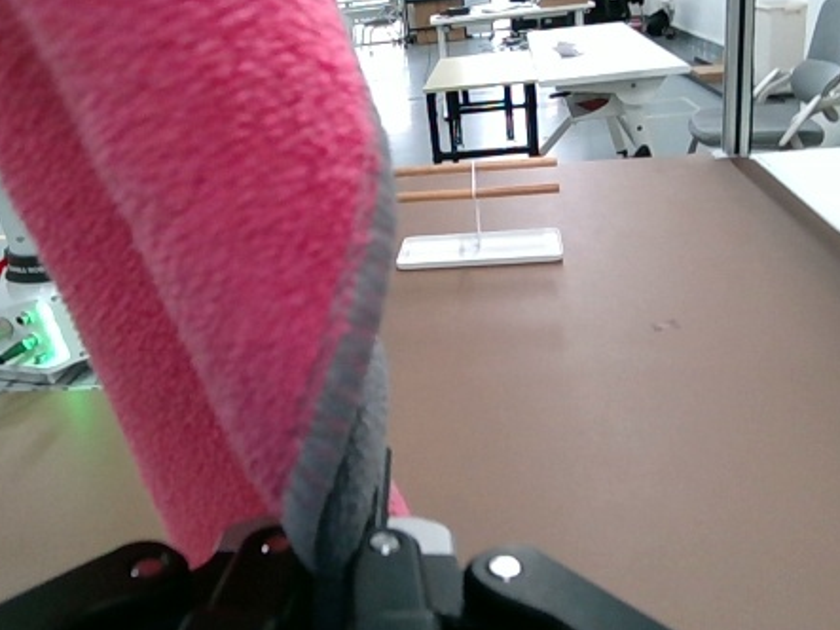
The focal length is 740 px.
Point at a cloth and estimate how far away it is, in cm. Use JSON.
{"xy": [209, 219], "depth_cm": 12.2}
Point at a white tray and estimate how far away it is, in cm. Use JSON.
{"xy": [503, 247], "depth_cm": 106.7}
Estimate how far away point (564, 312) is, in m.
0.878
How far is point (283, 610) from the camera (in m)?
0.100
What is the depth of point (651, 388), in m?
0.712
